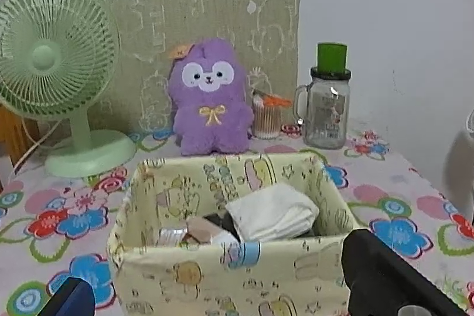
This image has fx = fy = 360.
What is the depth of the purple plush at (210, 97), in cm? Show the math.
Physical size ≈ 12.7 cm
Edge pixels: (173, 102), (244, 93)
Apparent size = √((244 − 173)² + (102 − 93)²) = 72 px
Depth = focal length × physical size / apparent size = 360 × 12.7 / 72 = 63.5 cm
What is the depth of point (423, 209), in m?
0.468
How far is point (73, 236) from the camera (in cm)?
42.3
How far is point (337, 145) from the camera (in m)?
0.648
